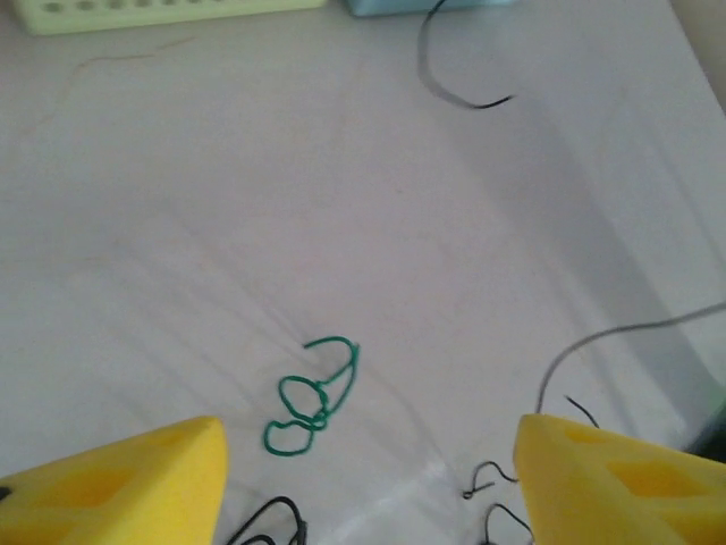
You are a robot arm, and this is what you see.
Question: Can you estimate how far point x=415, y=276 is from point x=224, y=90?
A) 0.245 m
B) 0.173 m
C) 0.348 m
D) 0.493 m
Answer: B)

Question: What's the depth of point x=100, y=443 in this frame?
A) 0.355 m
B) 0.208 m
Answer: B)

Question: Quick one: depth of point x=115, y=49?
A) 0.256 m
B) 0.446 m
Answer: A)

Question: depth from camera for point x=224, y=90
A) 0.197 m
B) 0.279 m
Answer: B)

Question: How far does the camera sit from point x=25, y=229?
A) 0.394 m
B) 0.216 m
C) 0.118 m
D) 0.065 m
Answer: B)

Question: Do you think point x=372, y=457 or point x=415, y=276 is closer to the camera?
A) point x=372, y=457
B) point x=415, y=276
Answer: A)

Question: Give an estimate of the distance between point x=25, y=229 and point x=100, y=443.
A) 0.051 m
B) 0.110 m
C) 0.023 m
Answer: B)

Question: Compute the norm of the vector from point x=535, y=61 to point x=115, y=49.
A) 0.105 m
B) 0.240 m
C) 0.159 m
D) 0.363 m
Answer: D)

